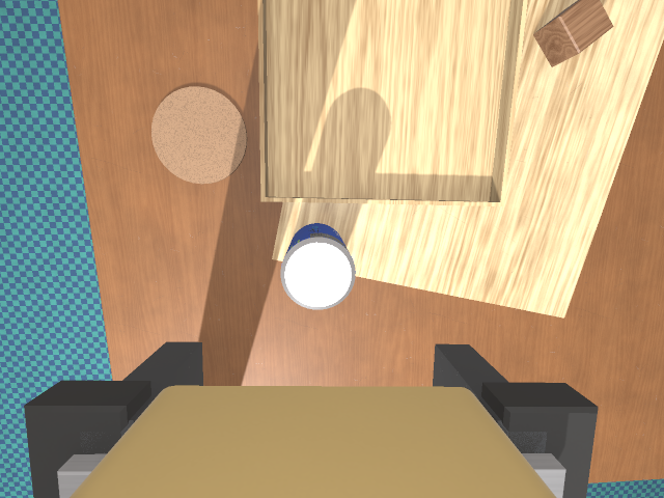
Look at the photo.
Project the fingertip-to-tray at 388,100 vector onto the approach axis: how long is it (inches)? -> ~10.9in
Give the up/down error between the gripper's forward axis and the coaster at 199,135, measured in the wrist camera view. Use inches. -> 5.5in up
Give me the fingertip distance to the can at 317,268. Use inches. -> ~6.5in
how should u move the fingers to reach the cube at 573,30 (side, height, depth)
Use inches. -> 10.1in to the right, then 9.4in up, then 9.4in forward
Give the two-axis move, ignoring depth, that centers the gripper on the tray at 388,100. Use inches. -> 3.0in to the right, then 7.1in up
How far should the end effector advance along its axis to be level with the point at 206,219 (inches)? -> ~11.1in
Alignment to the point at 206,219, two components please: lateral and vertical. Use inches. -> 5.3in to the left, then 1.8in up
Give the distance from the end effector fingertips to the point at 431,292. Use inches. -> ~12.9in
